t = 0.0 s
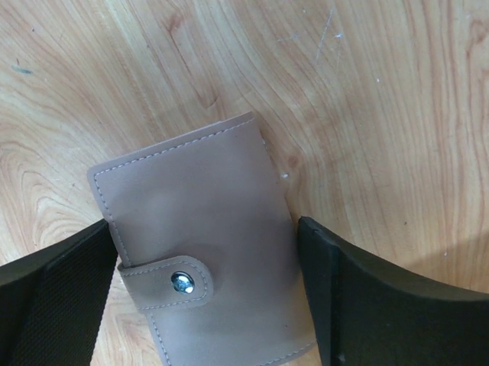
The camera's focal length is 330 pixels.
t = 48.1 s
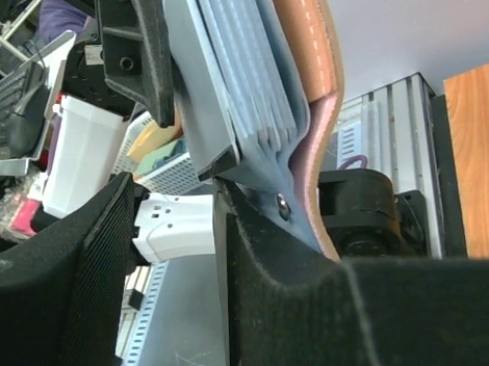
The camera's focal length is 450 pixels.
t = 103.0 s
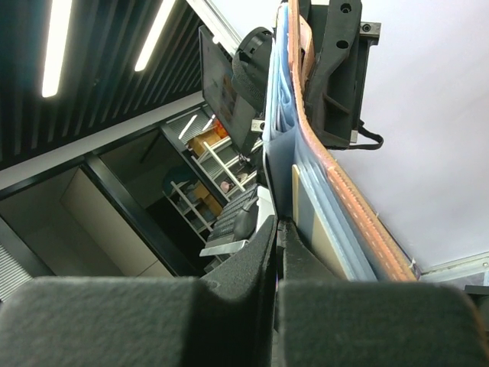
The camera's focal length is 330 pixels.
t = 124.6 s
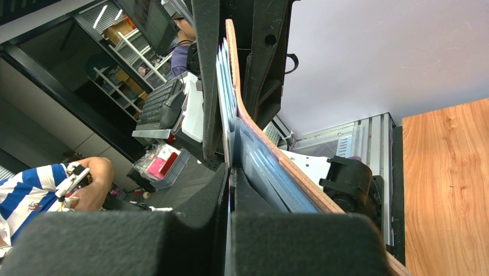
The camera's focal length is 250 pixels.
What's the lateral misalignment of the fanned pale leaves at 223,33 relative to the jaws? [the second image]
14 mm to the right
